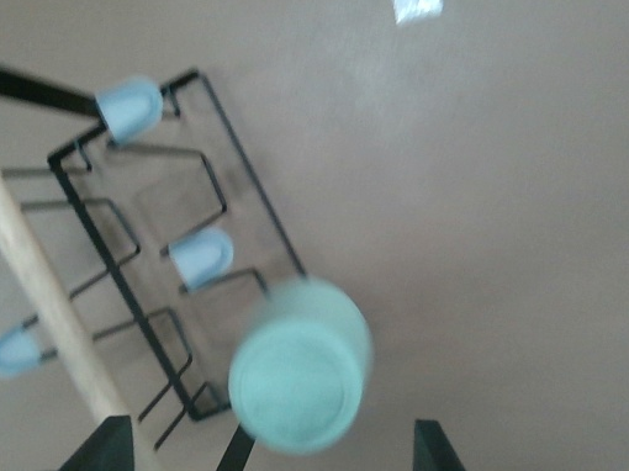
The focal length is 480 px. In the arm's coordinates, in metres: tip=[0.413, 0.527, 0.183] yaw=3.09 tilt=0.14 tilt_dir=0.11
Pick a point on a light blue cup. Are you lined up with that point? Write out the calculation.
Light blue cup: at (301, 364)
Going straight down, the gripper lands at: (301, 368)
Offset right in the picture ≈ 0.000 m
Offset up in the picture ≈ 0.002 m
Picture right, in the arm's axes = (cos(yaw), sin(yaw)) = (cos(3.09), sin(3.09)) = (-0.999, 0.052)
Picture up, in the arm's axes = (-sin(yaw), cos(yaw)) = (-0.052, -0.999)
Move = offset right · picture right + offset up · picture up = 0.000 · (-0.999, 0.052) + 0.002 · (-0.052, -0.999) = (0.000, -0.002) m
New position = tip + move = (0.413, 0.527) + (0.000, -0.002) = (0.413, 0.525) m
Distance to move = √(0.000² + (-0.002)²) = 0.002 m
Lined up (within 0.02 m)? 0.002 < 0.02, so yes
